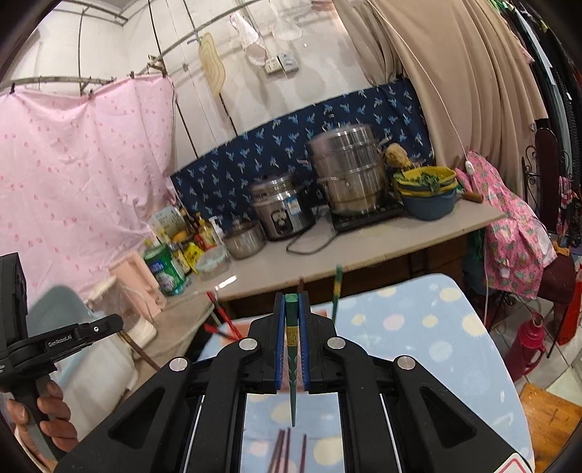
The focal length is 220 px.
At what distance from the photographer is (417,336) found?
0.37m

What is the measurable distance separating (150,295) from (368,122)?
4.068 ft

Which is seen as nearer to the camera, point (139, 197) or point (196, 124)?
point (139, 197)

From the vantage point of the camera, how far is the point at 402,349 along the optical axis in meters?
0.36

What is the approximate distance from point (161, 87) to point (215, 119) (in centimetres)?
42.8

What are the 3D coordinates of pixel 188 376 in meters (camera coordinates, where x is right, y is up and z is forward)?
(-0.034, -0.043, 0.059)

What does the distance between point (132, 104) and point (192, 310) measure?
1.09 meters

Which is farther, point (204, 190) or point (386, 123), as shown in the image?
point (204, 190)

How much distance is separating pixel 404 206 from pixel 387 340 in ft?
1.82

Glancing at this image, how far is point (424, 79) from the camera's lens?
0.71m

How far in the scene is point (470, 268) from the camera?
76.5 cm

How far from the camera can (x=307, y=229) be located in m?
0.99

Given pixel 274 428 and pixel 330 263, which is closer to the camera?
pixel 274 428

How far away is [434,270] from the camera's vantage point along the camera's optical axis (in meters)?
0.76

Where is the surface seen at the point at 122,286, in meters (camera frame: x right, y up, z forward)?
(-0.573, -0.140, 0.589)

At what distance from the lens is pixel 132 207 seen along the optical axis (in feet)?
2.94

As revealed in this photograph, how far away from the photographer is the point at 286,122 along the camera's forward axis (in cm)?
100.5
